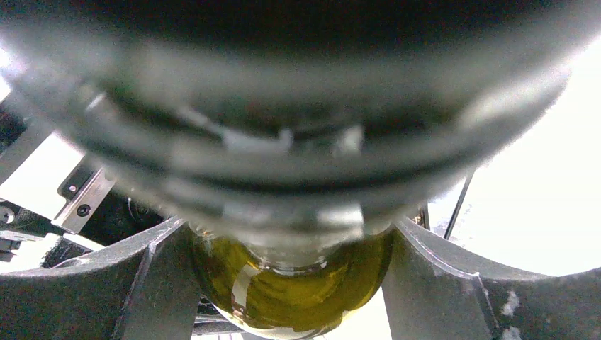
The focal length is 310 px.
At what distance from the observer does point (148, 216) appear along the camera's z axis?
14.0cm

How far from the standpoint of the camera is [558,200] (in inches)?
10.89

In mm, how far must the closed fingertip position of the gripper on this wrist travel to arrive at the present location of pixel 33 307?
121

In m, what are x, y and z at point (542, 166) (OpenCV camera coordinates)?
(0.229, -0.003, 0.295)

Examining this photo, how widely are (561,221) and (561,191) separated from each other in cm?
2.8

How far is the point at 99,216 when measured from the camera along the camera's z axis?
133 mm

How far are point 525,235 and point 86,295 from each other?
344 mm

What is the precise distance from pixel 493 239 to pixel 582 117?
14.0 cm

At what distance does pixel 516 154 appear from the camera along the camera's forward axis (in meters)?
0.315

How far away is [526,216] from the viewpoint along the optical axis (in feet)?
0.952

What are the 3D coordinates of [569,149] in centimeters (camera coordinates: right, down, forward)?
(24.6, -1.8, 28.4)

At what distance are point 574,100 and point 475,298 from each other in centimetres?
36.7

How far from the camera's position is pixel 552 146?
295 millimetres

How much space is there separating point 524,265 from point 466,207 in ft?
0.248

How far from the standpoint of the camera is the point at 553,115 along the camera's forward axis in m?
0.304

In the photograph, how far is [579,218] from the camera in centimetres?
26.2

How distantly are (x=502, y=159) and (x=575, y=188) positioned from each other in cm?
6.7

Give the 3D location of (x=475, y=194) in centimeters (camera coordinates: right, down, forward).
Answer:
(18.4, 2.8, 33.1)

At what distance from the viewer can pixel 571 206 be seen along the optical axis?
268 mm
